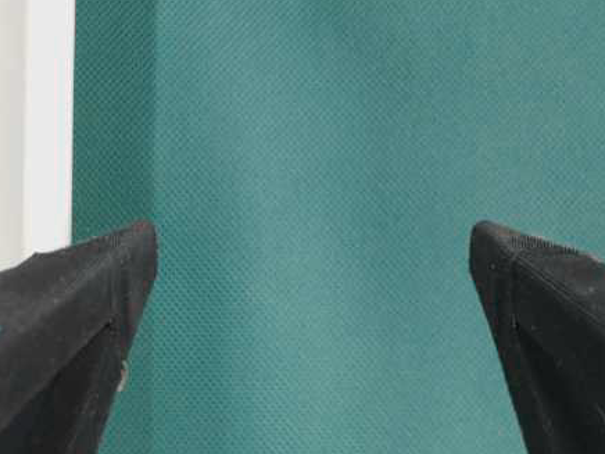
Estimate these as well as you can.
[INFO] the point at [224, 394] depth value (centimeters): 22
[INFO] straight-line distance the point at [261, 271] to the point at [286, 163] (centimeters): 3
[INFO] greater camera distance (the point at [13, 278], the point at [332, 326]): point at [332, 326]
[INFO] the point at [297, 192] observed depth (centimeters): 23
[INFO] camera range to the point at [397, 285] (centimeters): 23
